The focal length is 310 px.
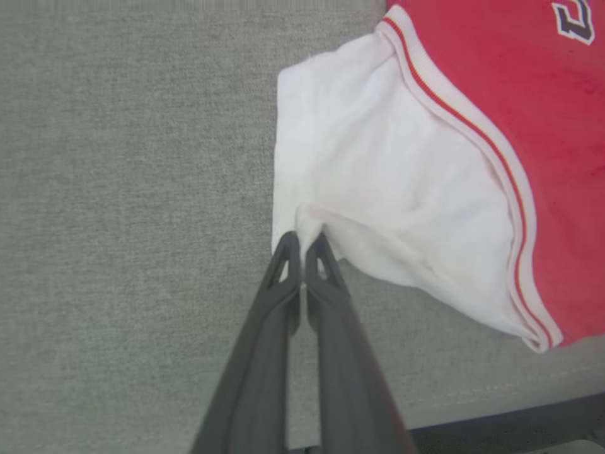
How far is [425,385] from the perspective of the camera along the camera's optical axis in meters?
0.131

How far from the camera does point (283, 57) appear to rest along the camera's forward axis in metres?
0.144

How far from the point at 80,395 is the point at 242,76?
0.149m

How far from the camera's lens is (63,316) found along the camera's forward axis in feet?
0.412

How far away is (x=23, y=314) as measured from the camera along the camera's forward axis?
12.6 centimetres

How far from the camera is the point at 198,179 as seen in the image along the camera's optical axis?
0.134m

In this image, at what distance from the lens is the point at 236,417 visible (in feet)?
0.174

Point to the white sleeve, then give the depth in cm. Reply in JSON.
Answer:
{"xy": [370, 189], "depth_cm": 13.5}

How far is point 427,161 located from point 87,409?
0.175 m

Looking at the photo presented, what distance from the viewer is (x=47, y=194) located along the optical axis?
0.133m

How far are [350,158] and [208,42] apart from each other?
8.9cm

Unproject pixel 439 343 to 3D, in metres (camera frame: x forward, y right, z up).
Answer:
(0.132, 0.059, -0.051)

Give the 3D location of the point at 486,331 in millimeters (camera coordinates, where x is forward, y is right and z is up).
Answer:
(135, 83, -47)

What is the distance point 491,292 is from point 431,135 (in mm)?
76

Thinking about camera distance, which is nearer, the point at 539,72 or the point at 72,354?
the point at 72,354

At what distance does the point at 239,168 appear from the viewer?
0.135m
